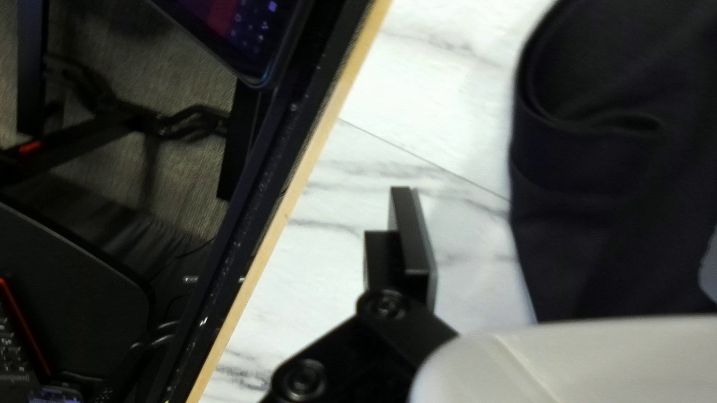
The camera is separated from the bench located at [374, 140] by 22.7 centimetres.
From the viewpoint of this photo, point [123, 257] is 111.5 centimetres away.
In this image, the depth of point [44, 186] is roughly 118.0 centimetres.
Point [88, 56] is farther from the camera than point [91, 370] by 52.8 centimetres.
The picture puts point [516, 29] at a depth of 20.1 centimetres.
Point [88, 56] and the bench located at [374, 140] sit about 109.6 centimetres from each other.
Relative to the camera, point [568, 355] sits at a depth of 7.4 centimetres.
